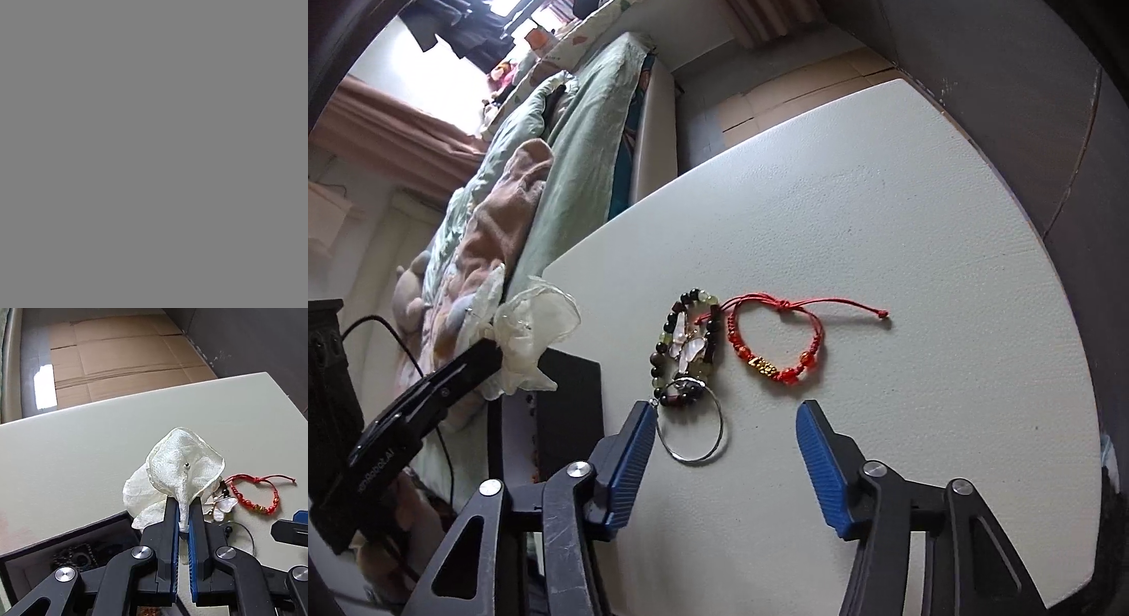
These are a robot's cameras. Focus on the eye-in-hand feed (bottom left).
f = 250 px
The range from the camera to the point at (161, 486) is 12.7 cm.
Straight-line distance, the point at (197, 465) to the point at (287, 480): 19.8 cm.
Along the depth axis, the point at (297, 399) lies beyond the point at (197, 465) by 54.6 cm.
